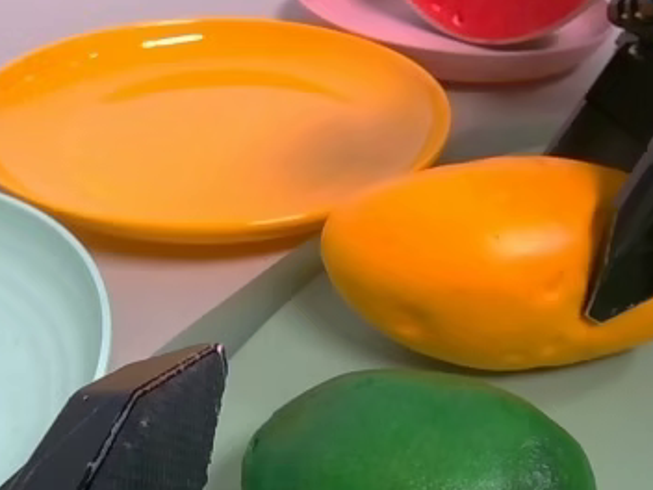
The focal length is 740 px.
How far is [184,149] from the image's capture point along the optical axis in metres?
0.319

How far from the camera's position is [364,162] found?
0.308 meters

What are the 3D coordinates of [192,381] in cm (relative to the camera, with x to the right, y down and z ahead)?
(-1.6, 1.7, 9.2)

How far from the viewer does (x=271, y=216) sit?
251mm

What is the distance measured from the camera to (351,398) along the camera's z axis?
0.467 ft

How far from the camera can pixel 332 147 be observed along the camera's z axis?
32.2cm

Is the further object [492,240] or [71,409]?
[492,240]

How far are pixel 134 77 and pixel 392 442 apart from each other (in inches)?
11.28

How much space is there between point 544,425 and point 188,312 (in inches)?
5.11

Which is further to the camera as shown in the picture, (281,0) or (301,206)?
(281,0)

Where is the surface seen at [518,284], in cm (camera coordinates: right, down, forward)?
(4.8, 1.0, 18.1)

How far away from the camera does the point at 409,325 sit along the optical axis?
0.196 m

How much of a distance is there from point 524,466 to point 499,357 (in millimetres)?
66

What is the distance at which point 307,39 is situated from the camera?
394mm

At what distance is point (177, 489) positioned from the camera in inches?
3.30

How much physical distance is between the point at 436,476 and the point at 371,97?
0.257 metres

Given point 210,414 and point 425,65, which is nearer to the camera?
point 210,414

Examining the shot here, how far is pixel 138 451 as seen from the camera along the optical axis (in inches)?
2.94

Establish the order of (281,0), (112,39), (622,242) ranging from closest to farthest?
(622,242) < (112,39) < (281,0)

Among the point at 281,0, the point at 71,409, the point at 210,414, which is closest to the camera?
the point at 71,409

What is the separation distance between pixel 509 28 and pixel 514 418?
331 millimetres

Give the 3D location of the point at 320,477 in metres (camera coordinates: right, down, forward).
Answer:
(-0.001, 0.042, 0.131)

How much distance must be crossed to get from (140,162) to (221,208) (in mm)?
52
